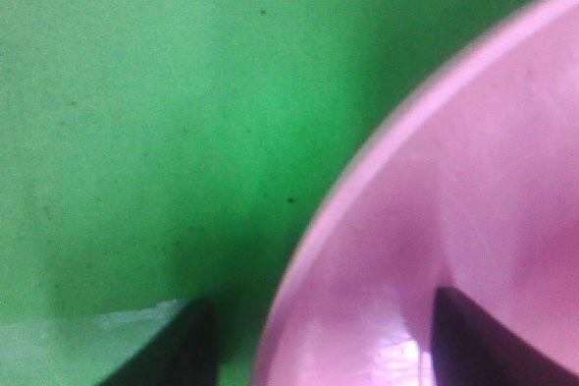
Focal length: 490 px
Input: Relative to my fingertips, how far to the side is the pink plate at <470, 181>? Tell me briefly.
Output: 3.5 cm right, roughly.
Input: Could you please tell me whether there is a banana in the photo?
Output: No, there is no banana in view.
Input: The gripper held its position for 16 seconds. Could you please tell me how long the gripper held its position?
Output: 16 seconds
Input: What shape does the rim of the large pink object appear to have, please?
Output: Curved, like part of a circle
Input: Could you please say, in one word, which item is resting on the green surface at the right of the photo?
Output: Plate
